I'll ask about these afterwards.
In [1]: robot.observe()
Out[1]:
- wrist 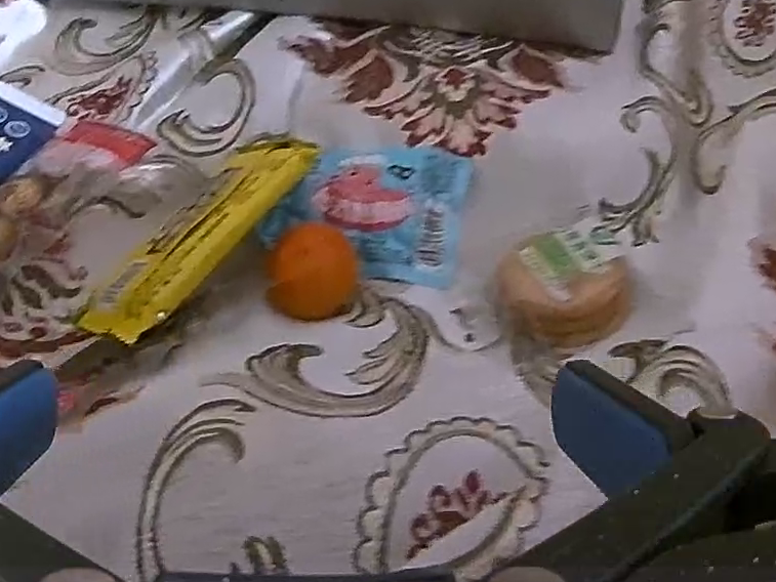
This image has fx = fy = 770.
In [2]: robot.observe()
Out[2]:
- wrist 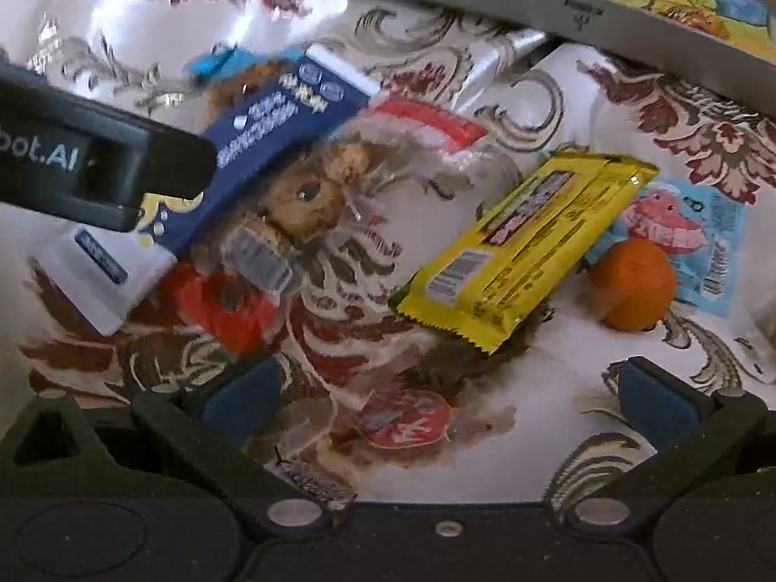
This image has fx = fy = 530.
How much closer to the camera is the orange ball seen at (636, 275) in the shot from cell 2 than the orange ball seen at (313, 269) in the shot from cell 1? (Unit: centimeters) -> 9.3 cm
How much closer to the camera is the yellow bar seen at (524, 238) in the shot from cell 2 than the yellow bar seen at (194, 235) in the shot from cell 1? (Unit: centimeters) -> 9.4 cm
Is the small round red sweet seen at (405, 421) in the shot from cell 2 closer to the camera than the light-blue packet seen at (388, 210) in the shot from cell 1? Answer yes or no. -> Yes
